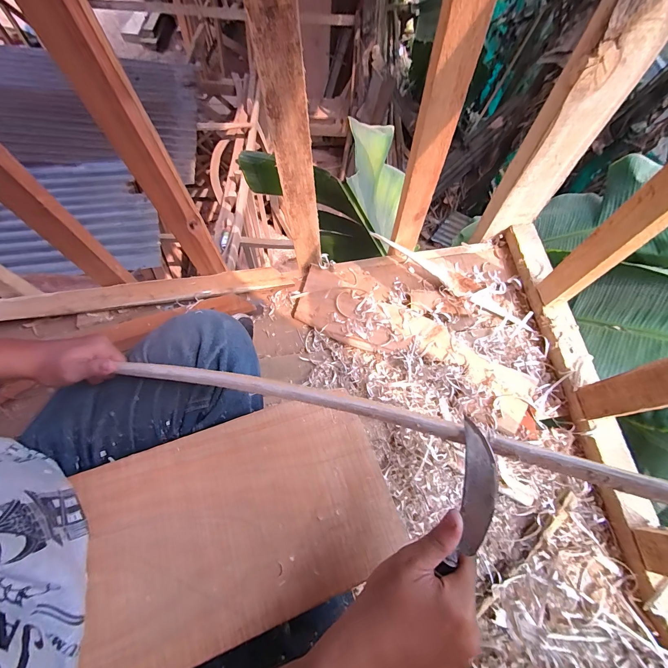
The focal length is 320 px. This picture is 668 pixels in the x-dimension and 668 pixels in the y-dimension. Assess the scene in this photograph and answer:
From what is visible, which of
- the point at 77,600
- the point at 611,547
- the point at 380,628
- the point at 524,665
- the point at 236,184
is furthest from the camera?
the point at 236,184

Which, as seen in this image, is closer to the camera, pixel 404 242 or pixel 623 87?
pixel 623 87

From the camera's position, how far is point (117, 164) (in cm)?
192.0

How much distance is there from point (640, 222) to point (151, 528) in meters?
0.669

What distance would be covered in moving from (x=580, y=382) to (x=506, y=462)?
18.2 cm

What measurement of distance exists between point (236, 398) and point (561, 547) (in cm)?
52.0

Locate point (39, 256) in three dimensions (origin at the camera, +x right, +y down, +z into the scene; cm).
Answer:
(-149.5, -39.3, 163.9)

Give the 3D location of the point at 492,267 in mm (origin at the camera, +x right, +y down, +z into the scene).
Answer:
(331, -139, 673)

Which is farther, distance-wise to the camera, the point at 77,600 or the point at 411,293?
the point at 411,293

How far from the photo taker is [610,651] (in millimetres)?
429

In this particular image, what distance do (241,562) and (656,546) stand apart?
1.722 feet

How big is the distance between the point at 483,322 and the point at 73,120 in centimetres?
275.2

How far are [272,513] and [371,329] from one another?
0.364 meters

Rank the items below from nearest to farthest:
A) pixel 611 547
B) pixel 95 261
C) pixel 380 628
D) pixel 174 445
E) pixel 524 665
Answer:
pixel 380 628, pixel 174 445, pixel 524 665, pixel 611 547, pixel 95 261

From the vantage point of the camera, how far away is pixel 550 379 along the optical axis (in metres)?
0.564

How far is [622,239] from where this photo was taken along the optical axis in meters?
0.429

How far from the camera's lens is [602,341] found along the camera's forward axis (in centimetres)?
113.8

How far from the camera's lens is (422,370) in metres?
0.584

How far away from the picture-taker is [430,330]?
1.996 feet

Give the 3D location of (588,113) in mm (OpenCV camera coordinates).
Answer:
(362, -314, 460)

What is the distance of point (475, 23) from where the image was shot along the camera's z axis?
0.340m

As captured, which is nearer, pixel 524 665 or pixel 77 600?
pixel 77 600

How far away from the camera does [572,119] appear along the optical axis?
46.7 centimetres
